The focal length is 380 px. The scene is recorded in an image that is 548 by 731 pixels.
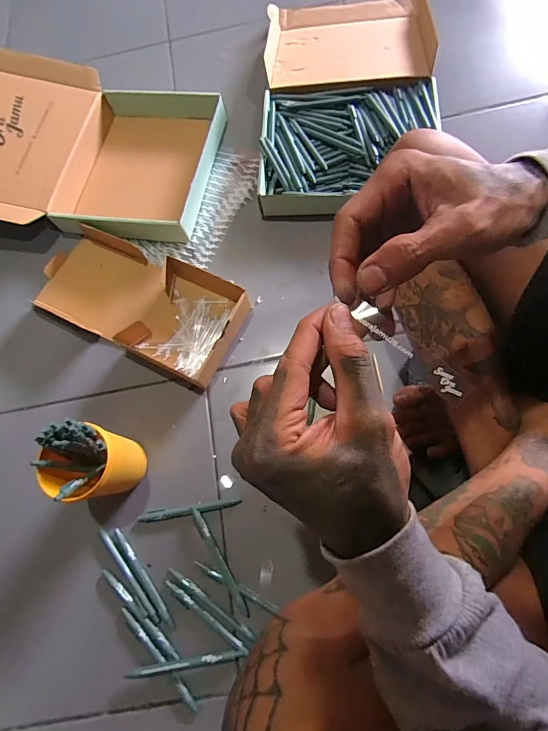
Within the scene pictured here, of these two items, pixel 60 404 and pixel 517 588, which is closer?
pixel 517 588

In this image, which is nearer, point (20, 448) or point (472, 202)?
point (472, 202)

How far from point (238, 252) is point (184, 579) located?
0.494 m

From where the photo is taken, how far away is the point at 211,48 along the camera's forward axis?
31.27 inches

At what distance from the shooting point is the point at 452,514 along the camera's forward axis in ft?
1.107

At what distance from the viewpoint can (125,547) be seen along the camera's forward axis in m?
0.524

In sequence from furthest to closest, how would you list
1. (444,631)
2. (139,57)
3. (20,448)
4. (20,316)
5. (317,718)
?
(139,57)
(20,316)
(20,448)
(317,718)
(444,631)

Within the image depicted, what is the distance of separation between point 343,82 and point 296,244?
1.061 feet

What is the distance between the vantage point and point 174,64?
788 mm

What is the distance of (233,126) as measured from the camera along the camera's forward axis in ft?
2.388

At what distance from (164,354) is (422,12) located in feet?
2.671

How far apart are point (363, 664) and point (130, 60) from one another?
1037mm

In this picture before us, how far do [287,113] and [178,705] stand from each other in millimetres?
894

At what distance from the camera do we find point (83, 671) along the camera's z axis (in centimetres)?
49.0

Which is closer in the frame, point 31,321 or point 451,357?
point 451,357

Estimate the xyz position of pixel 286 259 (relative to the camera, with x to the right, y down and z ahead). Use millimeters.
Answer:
(22, -179, 633)

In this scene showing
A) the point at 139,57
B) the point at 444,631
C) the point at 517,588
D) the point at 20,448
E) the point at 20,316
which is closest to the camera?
the point at 444,631

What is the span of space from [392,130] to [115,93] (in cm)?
53.2

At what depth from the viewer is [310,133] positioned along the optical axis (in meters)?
0.665

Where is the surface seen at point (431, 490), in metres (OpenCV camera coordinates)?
(0.195, 0.154, 0.473)

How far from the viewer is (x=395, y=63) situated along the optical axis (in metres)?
0.674

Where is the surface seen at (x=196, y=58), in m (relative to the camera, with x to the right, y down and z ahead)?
(-0.165, -0.660, 0.794)

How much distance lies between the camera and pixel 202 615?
48.9cm
